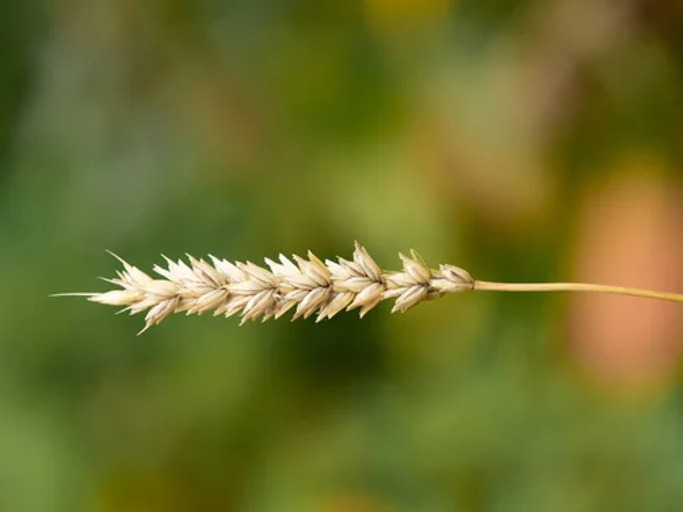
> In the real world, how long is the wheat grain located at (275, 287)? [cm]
8.3 centimetres
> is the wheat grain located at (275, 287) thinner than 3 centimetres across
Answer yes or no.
yes
